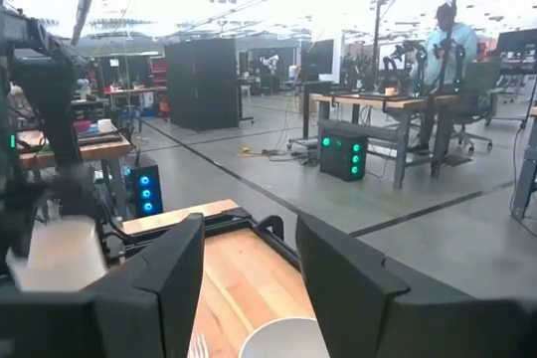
**Question:** If I pad the canvas so the cup at (64, 265) ends up centred, which side needs no padding, left or right?
a. right
b. left
**Answer:** a

**Question:** Suppose the image is mirrored across its horizontal midline. Is the cup at (64, 265) then left or right of centre?
a. left
b. right
**Answer:** a

